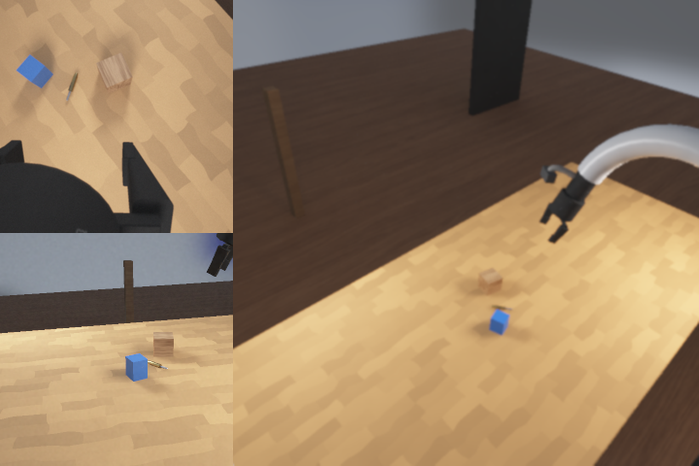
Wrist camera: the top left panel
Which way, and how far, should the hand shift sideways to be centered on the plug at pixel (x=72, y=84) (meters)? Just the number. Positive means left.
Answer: 0.049
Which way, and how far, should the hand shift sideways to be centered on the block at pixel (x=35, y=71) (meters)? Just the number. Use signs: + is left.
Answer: 0.102
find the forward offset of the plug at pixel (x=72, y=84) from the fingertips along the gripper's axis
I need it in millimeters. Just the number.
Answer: 212
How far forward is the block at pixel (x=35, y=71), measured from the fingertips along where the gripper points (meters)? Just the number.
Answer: 0.187
